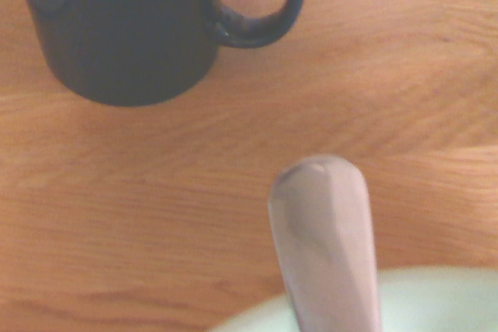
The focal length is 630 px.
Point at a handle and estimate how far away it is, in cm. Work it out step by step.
Location: (234, 30)
Opposite edges: (207, 19), (295, 19)
Span in pixels = 295 - 207 = 88 px
Real span ≈ 3.7 cm
Distance = focal length · real span / span in pixels = 630 · 3.7 / 88 = 26.5 cm
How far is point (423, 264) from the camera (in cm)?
25.4
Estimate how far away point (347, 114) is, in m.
0.29
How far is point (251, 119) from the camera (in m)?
0.29
